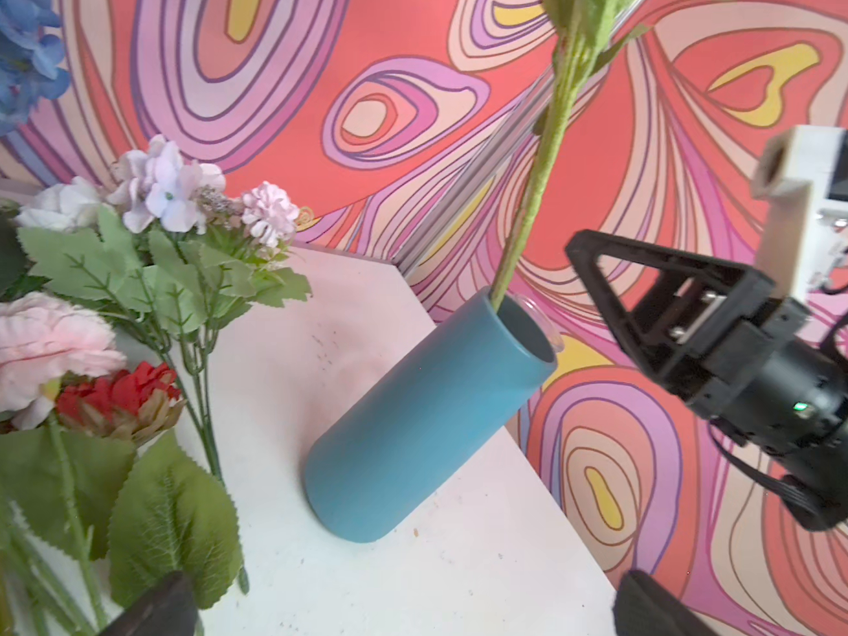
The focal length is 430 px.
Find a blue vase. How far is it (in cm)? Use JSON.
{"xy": [467, 377], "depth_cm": 27.8}
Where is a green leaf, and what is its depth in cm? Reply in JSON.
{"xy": [174, 515], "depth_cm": 23.8}
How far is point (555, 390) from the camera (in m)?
0.715
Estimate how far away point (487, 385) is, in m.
0.275
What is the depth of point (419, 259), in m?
0.844
